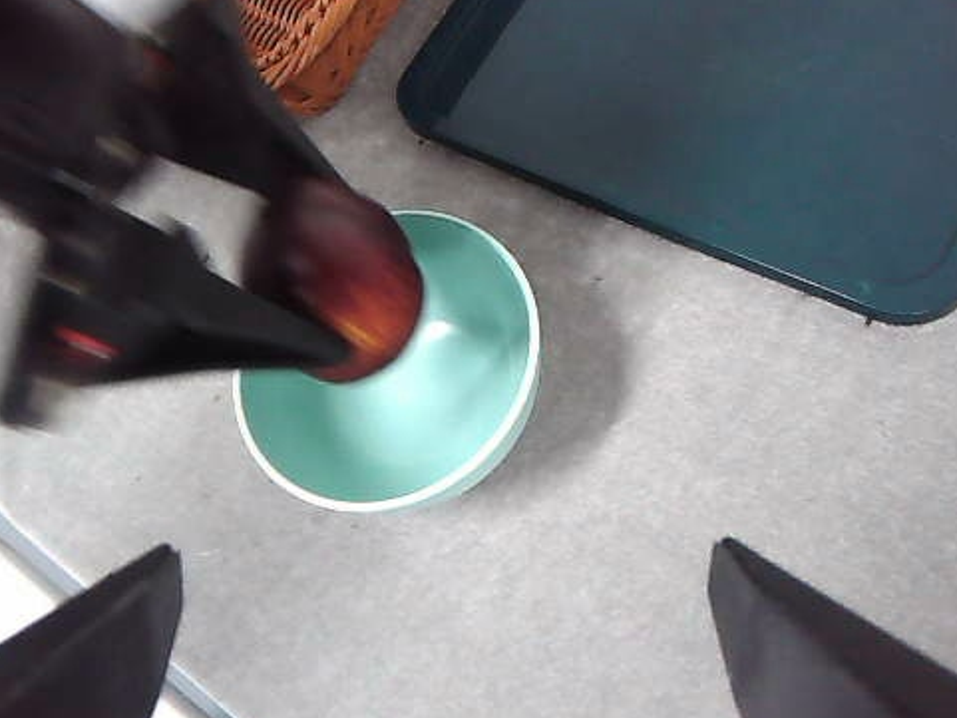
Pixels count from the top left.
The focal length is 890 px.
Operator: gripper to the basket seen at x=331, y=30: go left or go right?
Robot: left
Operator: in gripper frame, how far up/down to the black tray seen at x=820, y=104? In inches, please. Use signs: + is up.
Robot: 1.4
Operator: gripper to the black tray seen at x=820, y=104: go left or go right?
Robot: right
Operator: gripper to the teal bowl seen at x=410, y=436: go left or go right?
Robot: left
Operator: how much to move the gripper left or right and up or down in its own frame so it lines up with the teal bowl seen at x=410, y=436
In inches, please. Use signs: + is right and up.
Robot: [-0.6, -3.6]
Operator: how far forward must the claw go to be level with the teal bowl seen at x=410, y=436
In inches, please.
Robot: 8.8
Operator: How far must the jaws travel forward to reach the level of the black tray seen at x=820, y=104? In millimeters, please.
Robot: 277
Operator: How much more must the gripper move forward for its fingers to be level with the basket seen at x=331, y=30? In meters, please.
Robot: 0.321
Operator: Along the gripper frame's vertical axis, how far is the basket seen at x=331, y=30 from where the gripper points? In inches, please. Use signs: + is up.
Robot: 2.4
